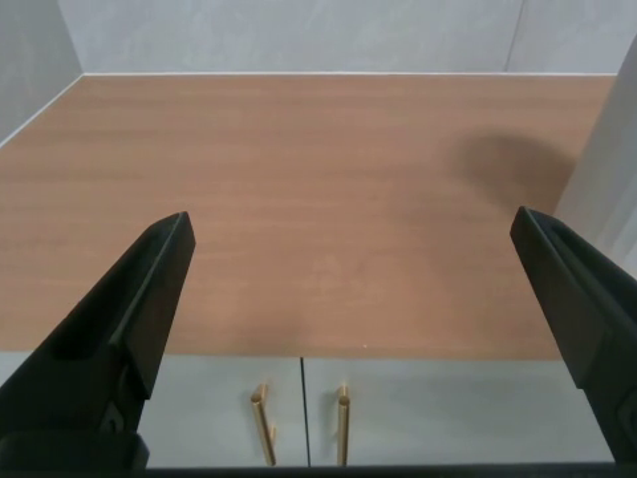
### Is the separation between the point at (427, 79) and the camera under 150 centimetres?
Yes

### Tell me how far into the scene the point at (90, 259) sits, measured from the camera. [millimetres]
About 383 millimetres

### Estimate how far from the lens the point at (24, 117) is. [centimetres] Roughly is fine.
About 61 centimetres

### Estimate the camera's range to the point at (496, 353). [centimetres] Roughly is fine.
About 31 centimetres

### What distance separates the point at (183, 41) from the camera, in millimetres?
About 710 millimetres

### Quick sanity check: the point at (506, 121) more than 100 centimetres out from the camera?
No

